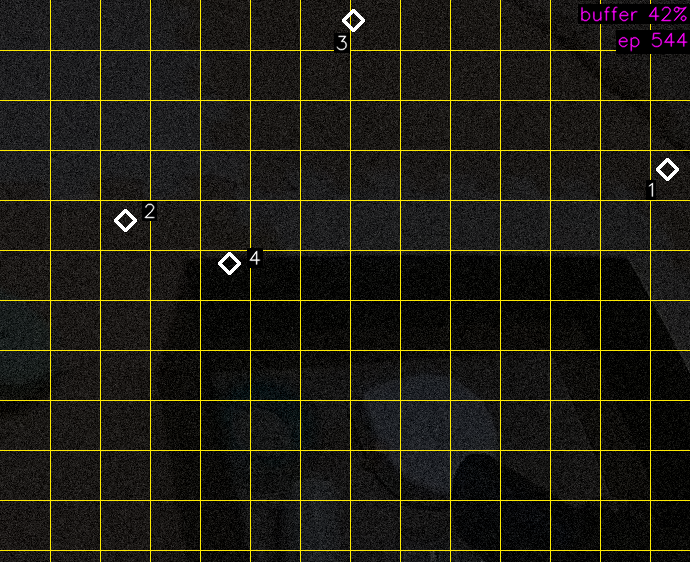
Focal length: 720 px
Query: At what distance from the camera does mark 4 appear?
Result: 23.0 centimeters.
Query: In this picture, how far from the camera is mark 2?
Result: 31.7 centimeters.
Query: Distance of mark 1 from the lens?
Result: 52.9 centimeters.
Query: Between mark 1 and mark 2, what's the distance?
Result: 42.1 centimeters.
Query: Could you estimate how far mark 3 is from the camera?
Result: 50.2 centimeters.
